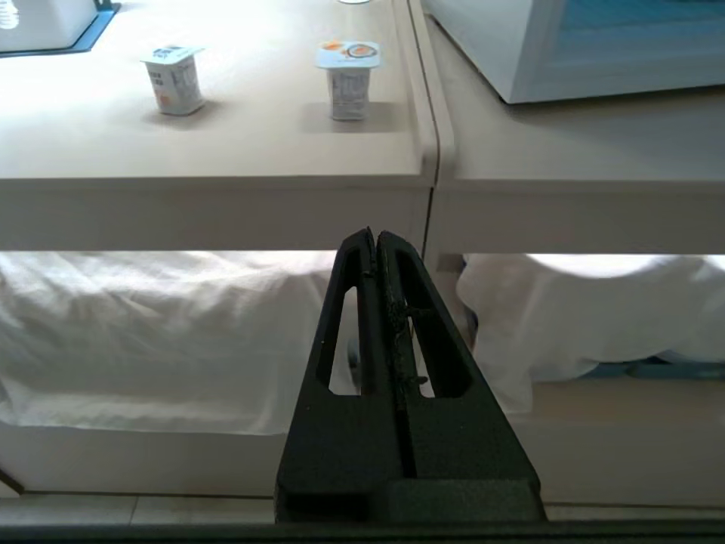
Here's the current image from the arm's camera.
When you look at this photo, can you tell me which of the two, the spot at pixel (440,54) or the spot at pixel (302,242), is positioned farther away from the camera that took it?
the spot at pixel (440,54)
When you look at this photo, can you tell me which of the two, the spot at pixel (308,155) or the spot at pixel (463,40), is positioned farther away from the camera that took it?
the spot at pixel (463,40)
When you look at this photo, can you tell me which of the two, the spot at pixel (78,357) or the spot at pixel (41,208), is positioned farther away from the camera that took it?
the spot at pixel (78,357)
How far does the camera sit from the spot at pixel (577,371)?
84 cm
